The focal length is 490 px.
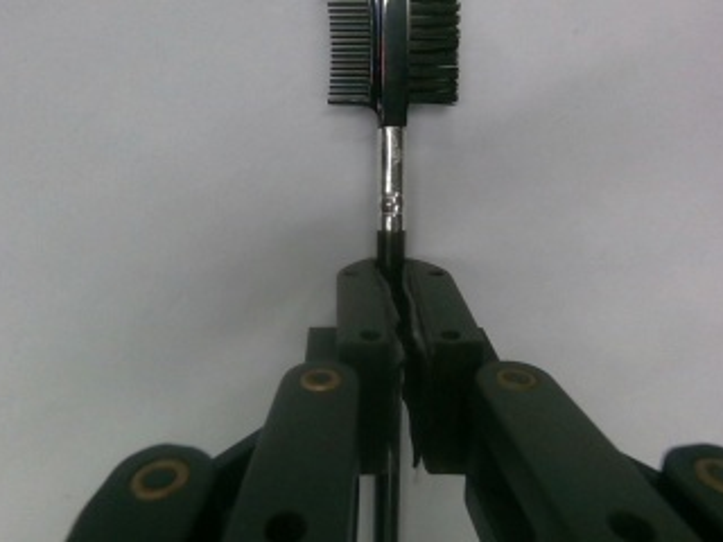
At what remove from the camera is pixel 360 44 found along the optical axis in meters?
0.09

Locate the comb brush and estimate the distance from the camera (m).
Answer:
(389, 57), 0.085 m

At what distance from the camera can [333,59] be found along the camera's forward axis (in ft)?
0.29

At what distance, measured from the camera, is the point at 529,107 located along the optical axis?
101mm

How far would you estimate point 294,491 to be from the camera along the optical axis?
46 millimetres

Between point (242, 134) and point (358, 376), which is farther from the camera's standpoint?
point (242, 134)

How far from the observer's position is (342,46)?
86mm

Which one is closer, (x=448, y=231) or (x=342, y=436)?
(x=342, y=436)

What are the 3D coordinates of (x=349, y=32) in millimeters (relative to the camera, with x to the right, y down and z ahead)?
(-2, -42, 85)

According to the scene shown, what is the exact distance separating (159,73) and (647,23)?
9.7 centimetres

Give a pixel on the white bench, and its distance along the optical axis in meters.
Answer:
(68, 226), 0.096 meters

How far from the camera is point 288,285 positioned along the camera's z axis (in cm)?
10.3

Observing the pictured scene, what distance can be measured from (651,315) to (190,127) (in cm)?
10.8

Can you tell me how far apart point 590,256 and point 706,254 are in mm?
27

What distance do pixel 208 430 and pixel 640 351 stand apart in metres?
0.10

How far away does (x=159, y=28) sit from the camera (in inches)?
3.56

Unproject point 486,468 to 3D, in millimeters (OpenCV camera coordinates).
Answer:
(17, 26, 66)

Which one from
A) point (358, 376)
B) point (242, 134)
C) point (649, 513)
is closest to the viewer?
point (649, 513)

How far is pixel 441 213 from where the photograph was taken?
0.10 metres
